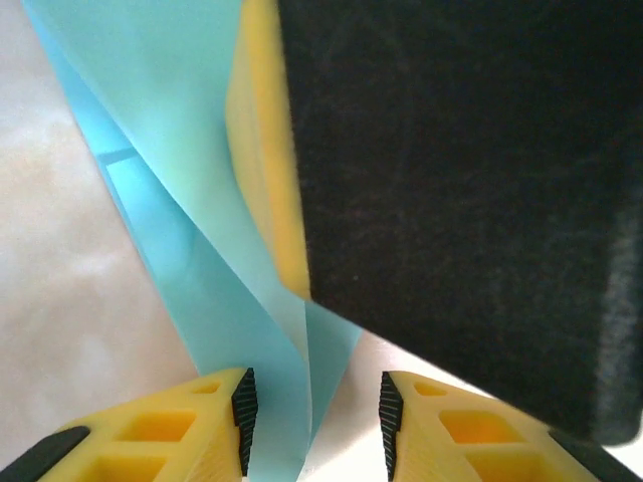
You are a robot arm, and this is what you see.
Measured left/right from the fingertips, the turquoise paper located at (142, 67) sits 0.036 meters left.
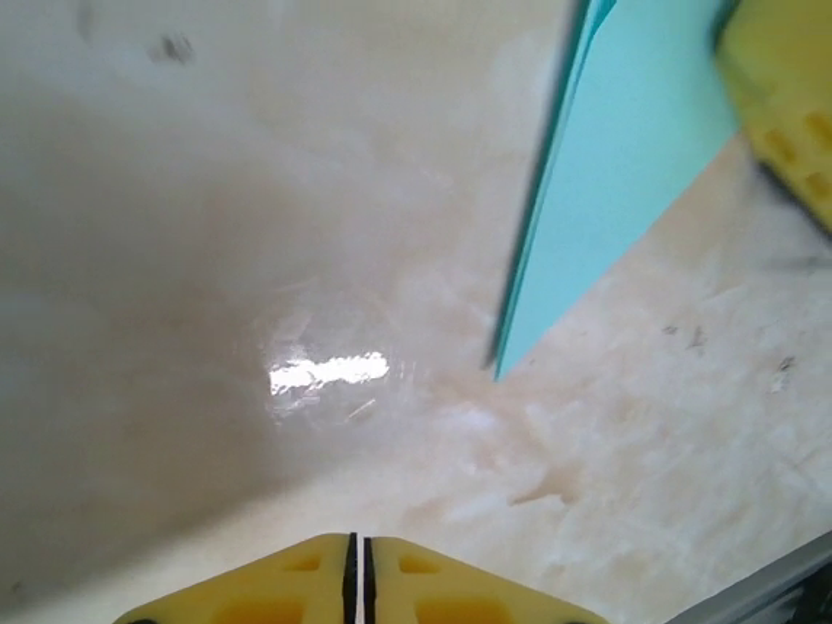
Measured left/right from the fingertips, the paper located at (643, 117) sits 0.058 meters right.
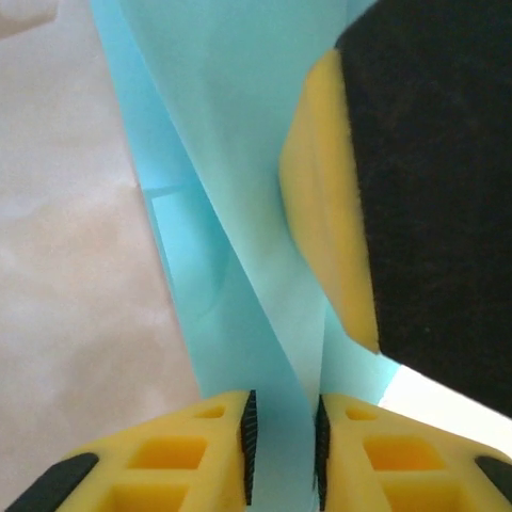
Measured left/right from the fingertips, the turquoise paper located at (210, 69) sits 0.017 meters left.
